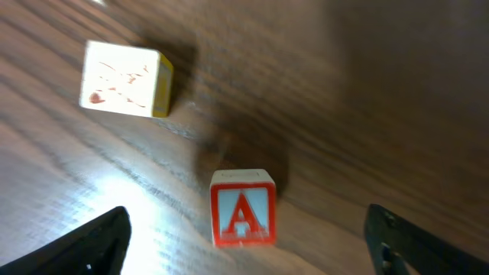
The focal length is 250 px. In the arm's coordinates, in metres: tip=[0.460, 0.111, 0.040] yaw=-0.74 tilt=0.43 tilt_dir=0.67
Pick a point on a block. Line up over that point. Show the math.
Block: at (241, 187)
Spot straight below the gripper: (239, 213)
Offset right in the picture ≈ 0.001 m
Offset up in the picture ≈ 0.012 m
Picture right, in the arm's axes = (cos(yaw), sin(yaw)) = (cos(-0.74), sin(-0.74)) = (0.738, -0.674)
Picture up, in the arm's axes = (-sin(yaw), cos(yaw)) = (0.674, 0.738)
Move = offset right × picture right + offset up × picture up = 0.001 × (0.738, -0.674) + 0.012 × (0.674, 0.738) = (0.009, 0.008) m
Goal = tip + move = (0.460, 0.111) + (0.009, 0.008) = (0.469, 0.119) m
Length of the move = √(0.009² + 0.008²) = 0.012 m
Lined up before moving (within 0.02 m)? 0.012 < 0.02, so yes
